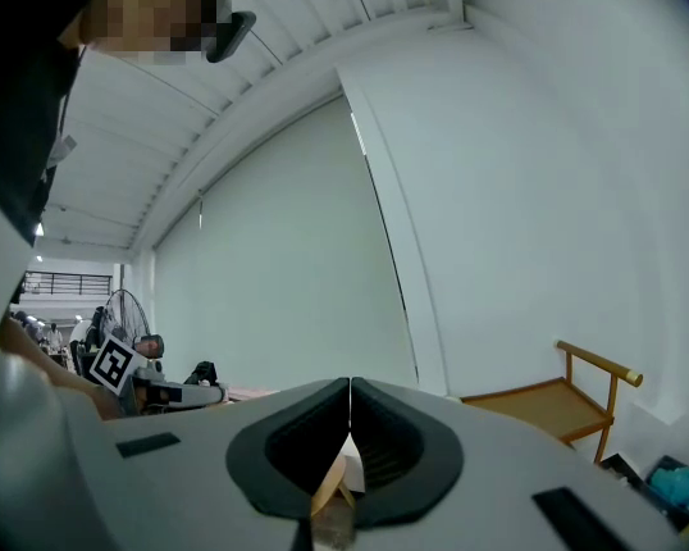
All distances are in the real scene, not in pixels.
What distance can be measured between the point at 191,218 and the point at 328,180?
1.76 m

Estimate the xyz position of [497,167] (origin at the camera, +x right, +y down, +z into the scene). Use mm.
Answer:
(569, -417, 562)

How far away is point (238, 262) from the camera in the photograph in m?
1.36

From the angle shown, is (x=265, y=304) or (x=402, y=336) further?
(x=265, y=304)

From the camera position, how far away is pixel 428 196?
26.58 inches

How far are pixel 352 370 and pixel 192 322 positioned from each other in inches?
69.33

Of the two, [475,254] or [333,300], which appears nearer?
[475,254]

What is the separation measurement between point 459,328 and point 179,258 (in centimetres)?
267.3

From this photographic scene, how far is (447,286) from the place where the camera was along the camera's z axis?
627 millimetres

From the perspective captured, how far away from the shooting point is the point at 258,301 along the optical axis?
49.15 inches

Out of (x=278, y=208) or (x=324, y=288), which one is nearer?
(x=324, y=288)

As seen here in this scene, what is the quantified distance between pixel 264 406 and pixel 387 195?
803 millimetres

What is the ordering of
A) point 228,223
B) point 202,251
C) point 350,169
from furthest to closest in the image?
1. point 202,251
2. point 228,223
3. point 350,169

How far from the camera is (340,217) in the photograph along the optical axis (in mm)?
1030

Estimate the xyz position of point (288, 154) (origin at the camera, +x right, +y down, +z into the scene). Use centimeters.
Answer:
(-39.8, -85.9, 124.3)

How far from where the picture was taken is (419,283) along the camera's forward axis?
66.8 centimetres

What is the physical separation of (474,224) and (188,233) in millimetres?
2500

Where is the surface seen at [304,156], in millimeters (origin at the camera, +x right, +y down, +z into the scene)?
(-271, -788, 1180)

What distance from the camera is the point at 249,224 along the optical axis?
1.34 metres

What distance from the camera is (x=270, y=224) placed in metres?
1.24

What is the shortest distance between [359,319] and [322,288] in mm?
263

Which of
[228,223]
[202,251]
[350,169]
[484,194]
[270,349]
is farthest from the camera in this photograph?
[202,251]

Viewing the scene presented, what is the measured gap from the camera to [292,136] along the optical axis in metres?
1.25
